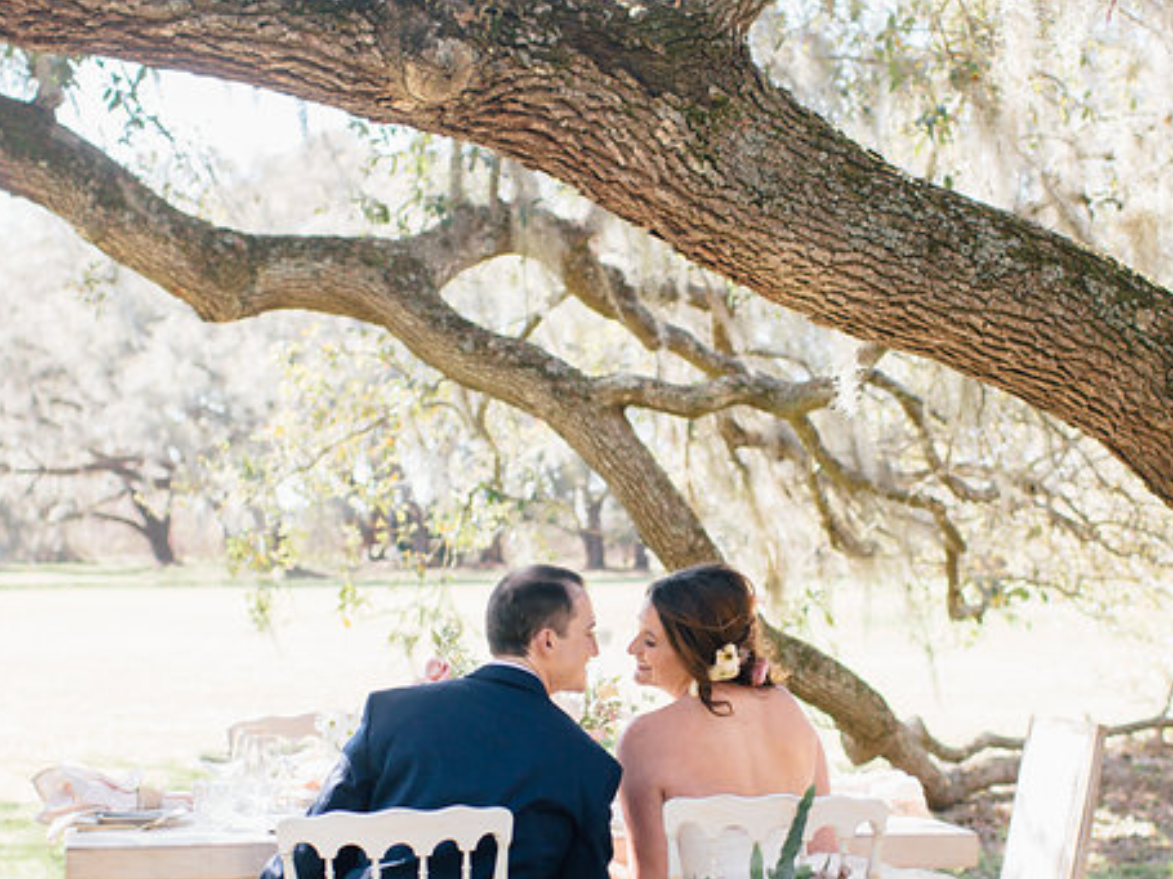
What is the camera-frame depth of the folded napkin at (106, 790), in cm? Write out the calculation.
Edges: (38, 801), (164, 793)
Real size across the view ≈ 28.2 cm
Size in pixels = √((164 - 38)² + (801 - 793)²) = 126 px
Focal length ≈ 1900 px
Distance = focal length × real size / size in pixels = 1900 × 28.2 / 126 = 425.2 cm
